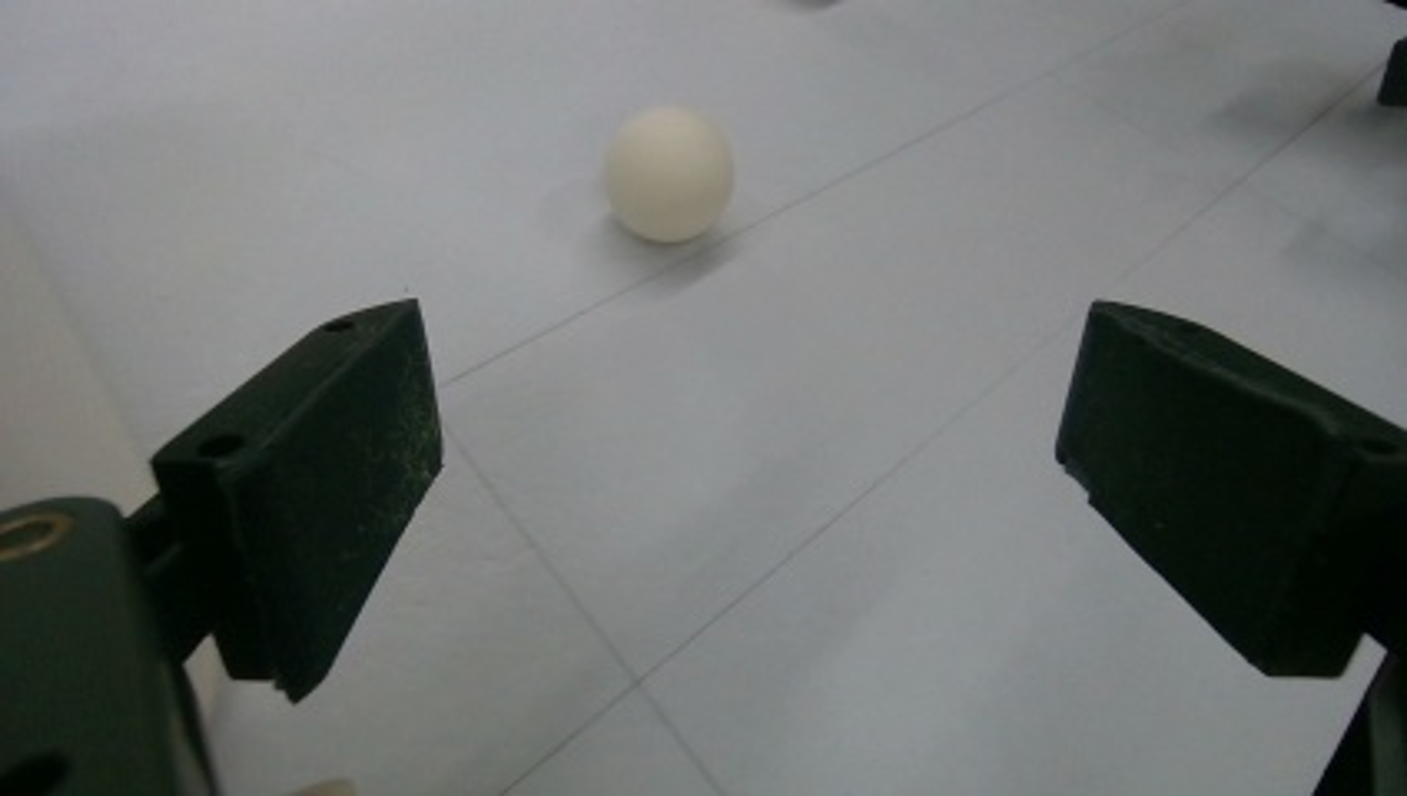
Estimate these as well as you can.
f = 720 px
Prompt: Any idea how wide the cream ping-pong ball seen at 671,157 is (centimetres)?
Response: 3.6 centimetres

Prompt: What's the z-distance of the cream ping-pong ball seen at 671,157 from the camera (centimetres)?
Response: 20.6 centimetres

